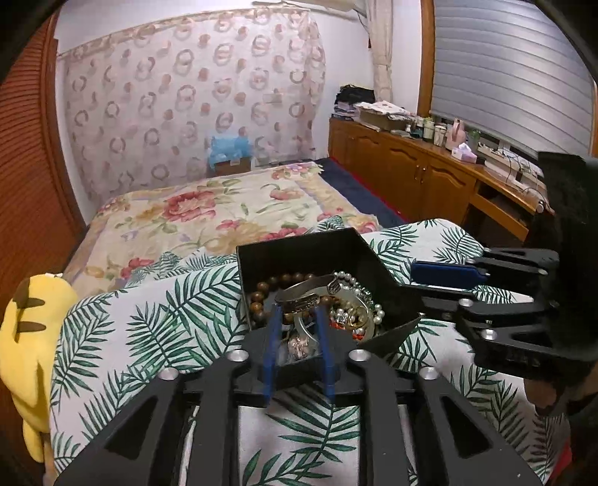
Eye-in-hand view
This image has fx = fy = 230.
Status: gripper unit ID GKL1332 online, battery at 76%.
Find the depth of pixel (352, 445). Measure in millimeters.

130

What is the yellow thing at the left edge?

It is a yellow plush toy with brown stripes on its back.

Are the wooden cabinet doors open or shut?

The wooden cabinet doors are shut.

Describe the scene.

A gripper is held over an open black box of beaded bracelets and other jewelry, which sits on a white cloth with green leaf prints. Behind it are a bed with a floral cover, a patterned curtain, and a wooden cabinet with assorted items on top below a window with closed blinds.

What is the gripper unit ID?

The gripper unit ID is GKL1332.

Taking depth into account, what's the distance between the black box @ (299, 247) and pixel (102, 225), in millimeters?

1088

